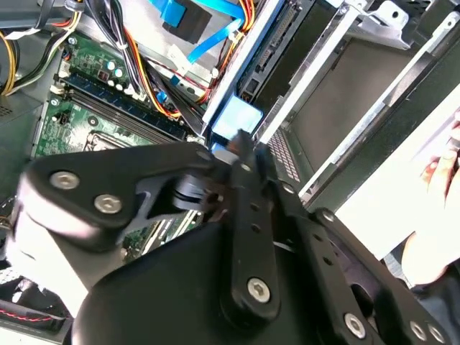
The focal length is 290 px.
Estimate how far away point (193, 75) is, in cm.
26.8
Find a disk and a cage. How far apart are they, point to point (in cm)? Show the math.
Disk: at (236, 118), depth ≈ 17.5 cm
Cage: at (345, 86), depth ≈ 24.6 cm
Gap in the image plane ≈ 10.5 cm
Depth gap = 24.6 − 17.5 = 7.1 cm
Total distance = √(gap in the image plane² + depth gap²) = √(10.5² + 7.1²) = 12.7 cm
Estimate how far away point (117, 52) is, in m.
0.291
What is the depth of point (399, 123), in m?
0.157
